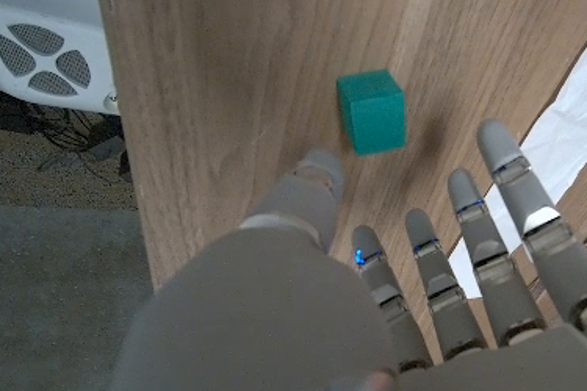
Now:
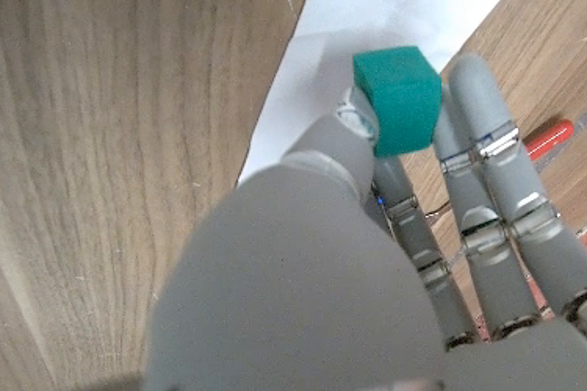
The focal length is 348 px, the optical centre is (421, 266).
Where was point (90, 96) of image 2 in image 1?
[408, 202]
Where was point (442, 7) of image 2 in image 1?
out of view
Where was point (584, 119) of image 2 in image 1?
out of view
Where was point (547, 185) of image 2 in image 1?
out of view
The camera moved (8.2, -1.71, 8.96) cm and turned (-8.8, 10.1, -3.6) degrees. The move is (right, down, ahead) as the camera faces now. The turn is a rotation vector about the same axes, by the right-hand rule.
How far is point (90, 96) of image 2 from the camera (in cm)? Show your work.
Same point in image 1: (408, 202)
Lens distortion: small, but non-square pixels can throw off triangulation
Estimated depth ≈ 13.5 cm
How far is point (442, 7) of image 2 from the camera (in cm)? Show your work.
Same point in image 1: out of view, so can't triangulate
Estimated depth ≈ 16.6 cm
